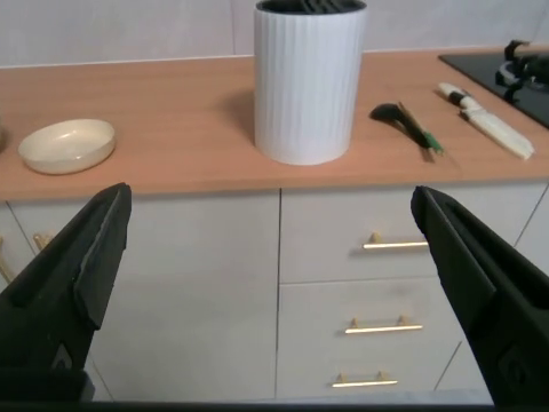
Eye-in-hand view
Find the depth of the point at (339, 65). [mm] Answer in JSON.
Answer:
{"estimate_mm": 429}
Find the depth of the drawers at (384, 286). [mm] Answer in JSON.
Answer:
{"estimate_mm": 649}
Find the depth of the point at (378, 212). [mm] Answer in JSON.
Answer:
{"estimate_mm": 541}
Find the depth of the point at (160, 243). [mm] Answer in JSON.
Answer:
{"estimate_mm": 545}
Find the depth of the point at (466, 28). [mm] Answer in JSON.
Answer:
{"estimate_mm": 928}
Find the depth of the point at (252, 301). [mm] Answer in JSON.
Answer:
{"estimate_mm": 644}
